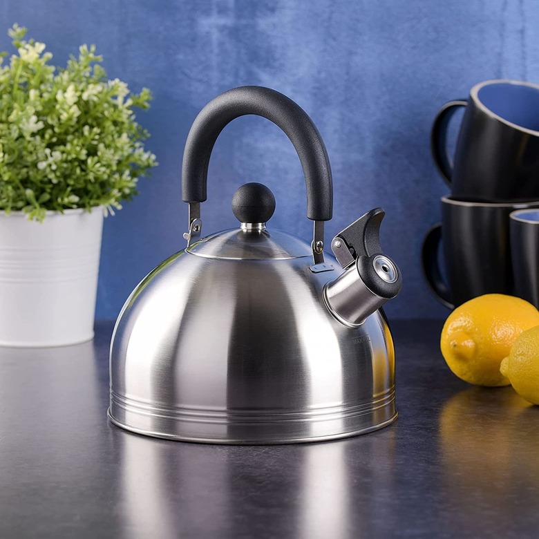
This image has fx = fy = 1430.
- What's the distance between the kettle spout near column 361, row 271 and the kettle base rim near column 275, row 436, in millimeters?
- 126 millimeters
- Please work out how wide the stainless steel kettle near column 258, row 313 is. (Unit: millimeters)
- 178 millimeters
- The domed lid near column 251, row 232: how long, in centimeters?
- 8.3 centimeters
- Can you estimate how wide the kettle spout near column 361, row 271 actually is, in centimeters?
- 4.3 centimeters
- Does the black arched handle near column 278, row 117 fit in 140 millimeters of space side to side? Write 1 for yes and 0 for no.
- 1
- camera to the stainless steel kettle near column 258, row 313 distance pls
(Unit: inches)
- 38.0 inches
